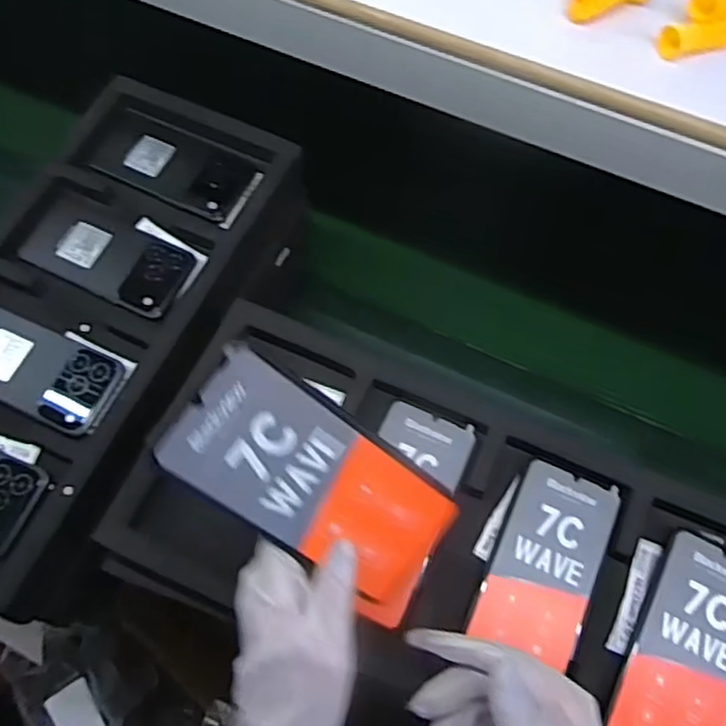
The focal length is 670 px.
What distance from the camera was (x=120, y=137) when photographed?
0.686 metres

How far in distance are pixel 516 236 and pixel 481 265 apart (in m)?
0.059

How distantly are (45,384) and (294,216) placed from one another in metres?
0.298

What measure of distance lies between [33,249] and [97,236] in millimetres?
60

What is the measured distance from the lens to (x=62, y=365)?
0.591 metres

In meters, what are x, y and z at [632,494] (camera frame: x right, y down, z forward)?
(0.203, 0.100, 0.503)

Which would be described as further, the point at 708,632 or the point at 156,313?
the point at 156,313

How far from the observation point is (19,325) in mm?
610

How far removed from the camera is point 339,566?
357mm

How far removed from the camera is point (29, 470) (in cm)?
55.4

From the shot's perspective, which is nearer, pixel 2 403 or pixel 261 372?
pixel 261 372

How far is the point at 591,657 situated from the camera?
47.2cm

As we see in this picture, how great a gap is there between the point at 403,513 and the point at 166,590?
0.869 feet

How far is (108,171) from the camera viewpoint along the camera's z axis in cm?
66.2

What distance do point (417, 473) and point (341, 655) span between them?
0.102 meters

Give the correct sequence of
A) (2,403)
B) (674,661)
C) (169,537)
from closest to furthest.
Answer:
(674,661), (169,537), (2,403)

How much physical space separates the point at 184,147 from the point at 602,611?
57.5 centimetres

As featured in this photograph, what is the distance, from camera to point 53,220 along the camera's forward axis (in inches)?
25.45

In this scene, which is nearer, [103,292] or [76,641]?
[103,292]

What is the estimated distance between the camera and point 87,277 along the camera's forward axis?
629mm

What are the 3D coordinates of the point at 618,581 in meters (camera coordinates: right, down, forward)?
(0.190, 0.163, 0.496)

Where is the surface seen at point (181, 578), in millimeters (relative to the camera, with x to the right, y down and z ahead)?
(-145, 171, 530)

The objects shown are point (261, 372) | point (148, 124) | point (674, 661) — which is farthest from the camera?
point (148, 124)
